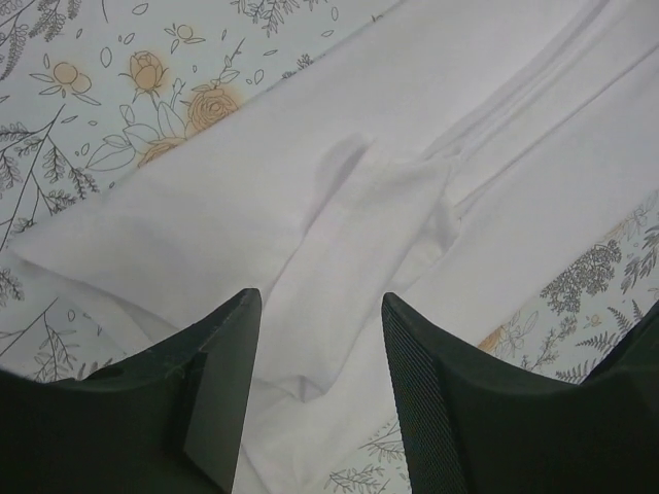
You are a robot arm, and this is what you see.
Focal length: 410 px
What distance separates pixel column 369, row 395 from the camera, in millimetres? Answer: Looks like 282 millimetres.
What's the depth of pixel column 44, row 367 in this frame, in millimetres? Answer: I'd estimate 220 millimetres.
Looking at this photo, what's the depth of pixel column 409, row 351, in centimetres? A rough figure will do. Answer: Depth: 10 centimetres.
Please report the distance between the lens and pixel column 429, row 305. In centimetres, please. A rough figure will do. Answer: Roughly 29 centimetres.
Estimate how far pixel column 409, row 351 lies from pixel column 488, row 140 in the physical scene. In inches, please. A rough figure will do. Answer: It's about 9 inches.
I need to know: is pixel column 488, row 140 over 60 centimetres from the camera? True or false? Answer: false
